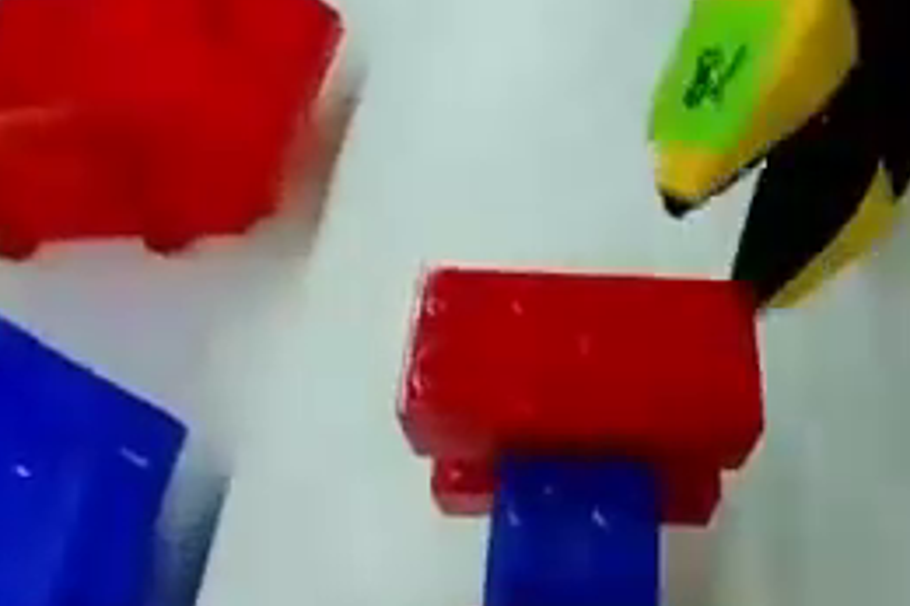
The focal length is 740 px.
To place the red bin at (54, 138) at the red block at (593, 366), the robot would have to move it horizontally to the right in the image.
Moving the blue block at (575, 516) over to the red bin at (54, 138) requires a horizontal shift in the frame to the left.
Pushing the red bin at (54, 138) to the red block at (593, 366) moves it, in depth from the camera, closer
Vertical direction in the photo, the red block at (593, 366) to the blue block at (575, 516): down.
With the red bin at (54, 138) as reference, camera depth of the blue block at (575, 516): closer.
Sliding the red bin at (54, 138) over to the blue block at (575, 516) would move it in the image in this vertical direction: down.
